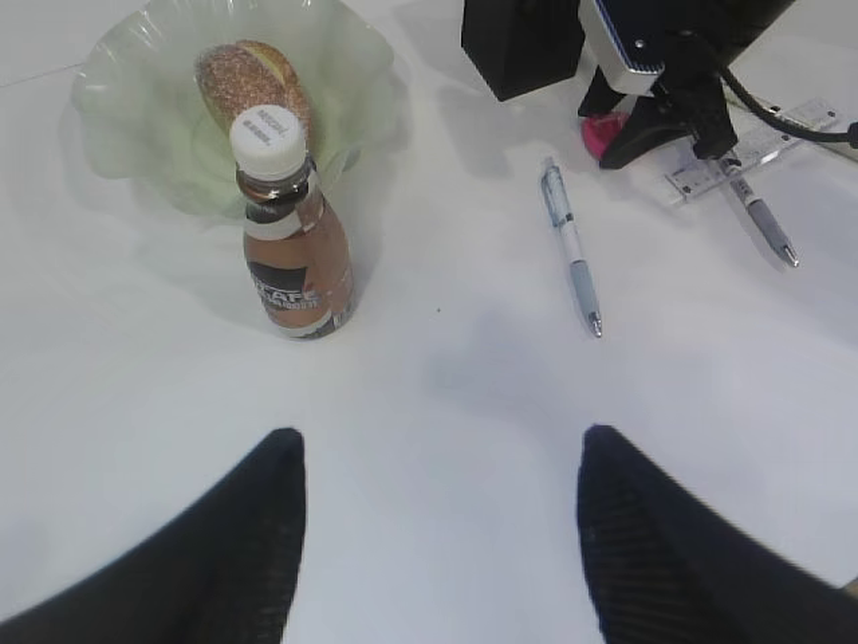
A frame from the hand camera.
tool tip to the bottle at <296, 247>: 0.237 m
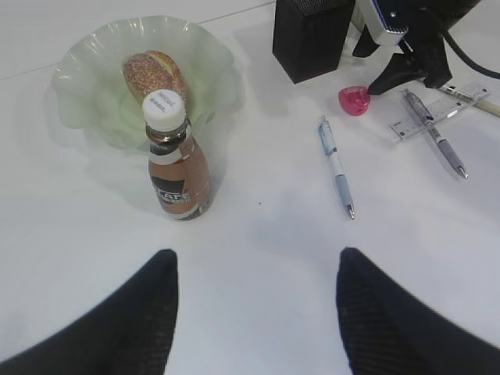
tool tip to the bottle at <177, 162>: 0.234 m
